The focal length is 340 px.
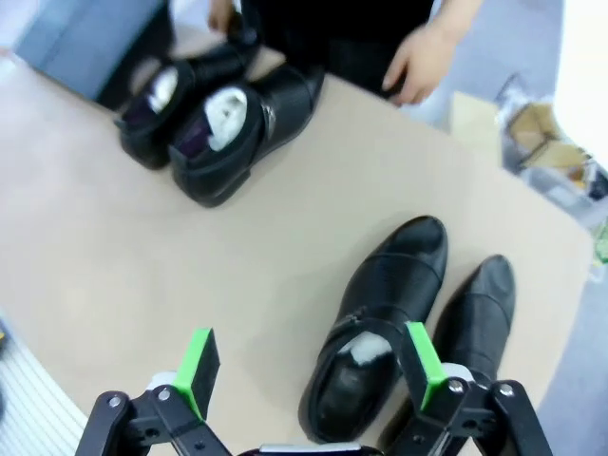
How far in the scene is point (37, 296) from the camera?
39.9 centimetres

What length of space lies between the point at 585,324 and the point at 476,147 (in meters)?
1.001

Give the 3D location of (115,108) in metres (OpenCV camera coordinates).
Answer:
(-0.304, -0.204, 0.472)

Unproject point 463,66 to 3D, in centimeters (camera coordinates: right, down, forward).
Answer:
(87.2, -92.7, 160.2)

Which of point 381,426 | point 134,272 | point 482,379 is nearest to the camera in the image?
point 482,379

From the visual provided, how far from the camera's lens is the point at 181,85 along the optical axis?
1.260 ft

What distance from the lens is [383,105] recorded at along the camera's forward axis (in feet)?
1.500

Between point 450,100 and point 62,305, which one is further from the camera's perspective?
point 450,100

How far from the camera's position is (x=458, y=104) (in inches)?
50.85

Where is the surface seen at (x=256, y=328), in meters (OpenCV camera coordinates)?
(-0.054, 0.105, 0.380)

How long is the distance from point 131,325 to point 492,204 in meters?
0.491

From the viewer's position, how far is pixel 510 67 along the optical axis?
1.603 meters

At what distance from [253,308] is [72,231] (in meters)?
0.297

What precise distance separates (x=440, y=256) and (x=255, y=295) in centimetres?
21.4

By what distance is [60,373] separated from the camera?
0.367 m

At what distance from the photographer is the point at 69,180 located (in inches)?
17.70

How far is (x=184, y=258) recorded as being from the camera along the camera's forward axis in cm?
40.7

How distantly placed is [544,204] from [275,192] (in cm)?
37.8

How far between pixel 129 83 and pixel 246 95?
10.22 inches

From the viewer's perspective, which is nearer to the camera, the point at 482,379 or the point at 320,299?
the point at 482,379

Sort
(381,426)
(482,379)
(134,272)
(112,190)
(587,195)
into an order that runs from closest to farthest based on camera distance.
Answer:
1. (482,379)
2. (381,426)
3. (134,272)
4. (112,190)
5. (587,195)

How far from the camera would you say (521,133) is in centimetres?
125.5
